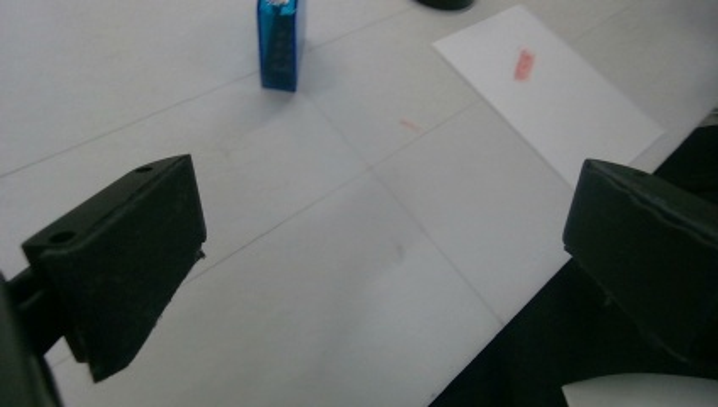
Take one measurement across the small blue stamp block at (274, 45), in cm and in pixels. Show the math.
Physical size ≈ 2.1 cm
Edges: (258, 45), (297, 45)
Size in the image = 297 − 258 = 39 px
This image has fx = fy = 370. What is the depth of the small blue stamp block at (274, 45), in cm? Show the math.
Distance = focal length × physical size ÷ size in the image = 370 × 2.1 ÷ 39 = 19.9 cm
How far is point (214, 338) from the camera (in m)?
0.157
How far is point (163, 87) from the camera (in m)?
0.208
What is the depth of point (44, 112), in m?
0.188
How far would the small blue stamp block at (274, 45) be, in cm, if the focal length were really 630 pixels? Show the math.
Distance = focal length × physical size ÷ size in the image = 630 × 2.1 ÷ 39 = 33.9 cm
